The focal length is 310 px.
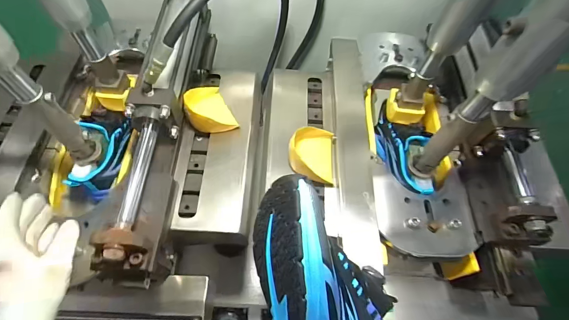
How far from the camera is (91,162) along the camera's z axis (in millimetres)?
532

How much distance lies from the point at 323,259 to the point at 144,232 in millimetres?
307

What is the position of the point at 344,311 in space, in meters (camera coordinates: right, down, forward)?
(0.053, 0.136, 0.275)

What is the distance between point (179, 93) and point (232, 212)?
0.742ft

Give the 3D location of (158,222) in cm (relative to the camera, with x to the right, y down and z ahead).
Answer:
(-18.8, 9.4, 45.7)

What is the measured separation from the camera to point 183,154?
1.834 feet

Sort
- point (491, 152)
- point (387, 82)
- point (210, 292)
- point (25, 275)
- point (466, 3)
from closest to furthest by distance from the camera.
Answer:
point (25, 275)
point (466, 3)
point (491, 152)
point (210, 292)
point (387, 82)

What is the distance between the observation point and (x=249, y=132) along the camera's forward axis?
1.961ft

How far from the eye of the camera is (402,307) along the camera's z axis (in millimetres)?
598

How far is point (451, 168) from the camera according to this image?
1.829ft

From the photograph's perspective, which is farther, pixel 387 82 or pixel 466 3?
pixel 387 82

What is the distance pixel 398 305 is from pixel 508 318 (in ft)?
0.578

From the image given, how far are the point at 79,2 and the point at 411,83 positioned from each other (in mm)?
555

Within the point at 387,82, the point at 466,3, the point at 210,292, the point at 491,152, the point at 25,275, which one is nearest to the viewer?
the point at 25,275

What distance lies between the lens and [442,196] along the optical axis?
558mm

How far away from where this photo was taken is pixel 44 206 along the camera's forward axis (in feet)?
1.373

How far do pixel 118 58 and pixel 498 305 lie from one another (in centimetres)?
86.2

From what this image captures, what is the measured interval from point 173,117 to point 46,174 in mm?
246

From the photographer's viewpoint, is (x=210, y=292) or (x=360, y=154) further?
(x=210, y=292)

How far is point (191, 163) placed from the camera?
0.560 meters

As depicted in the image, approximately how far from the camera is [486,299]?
20.87 inches

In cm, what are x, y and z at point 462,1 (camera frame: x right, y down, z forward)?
(23.7, -21.1, 41.6)
